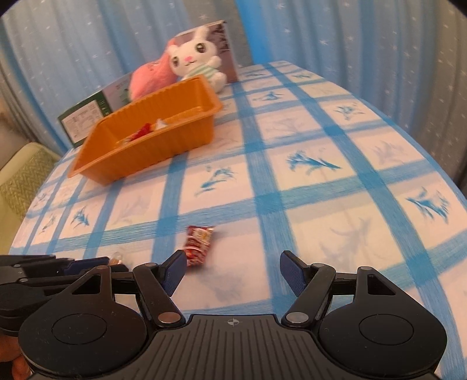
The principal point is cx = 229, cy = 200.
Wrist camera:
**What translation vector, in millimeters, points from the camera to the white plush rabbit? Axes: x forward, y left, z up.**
(434, 87, 327)

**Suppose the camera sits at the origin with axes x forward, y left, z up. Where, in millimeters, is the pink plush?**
(512, 236, 346)

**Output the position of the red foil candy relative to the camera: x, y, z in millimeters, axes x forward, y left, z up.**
(193, 31, -38)

